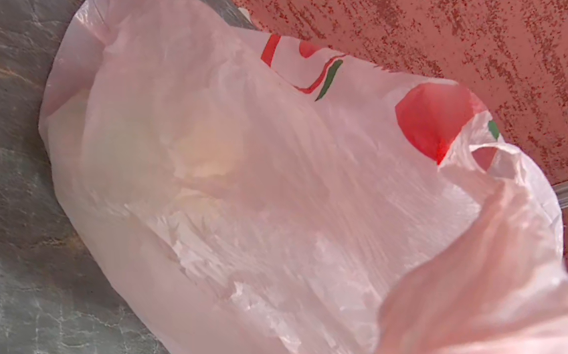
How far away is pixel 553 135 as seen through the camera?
2.565 feet

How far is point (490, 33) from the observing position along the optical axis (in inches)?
24.88

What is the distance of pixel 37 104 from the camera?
30.6 centimetres

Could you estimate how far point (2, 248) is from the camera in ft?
0.822

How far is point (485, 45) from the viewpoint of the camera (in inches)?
25.44

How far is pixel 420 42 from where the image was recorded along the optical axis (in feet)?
2.114

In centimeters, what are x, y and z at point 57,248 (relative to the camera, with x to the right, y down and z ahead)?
(-14.6, 4.3, 27.7)

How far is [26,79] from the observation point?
0.307m

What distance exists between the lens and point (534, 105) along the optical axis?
28.68 inches

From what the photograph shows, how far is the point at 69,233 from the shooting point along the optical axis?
0.288 m
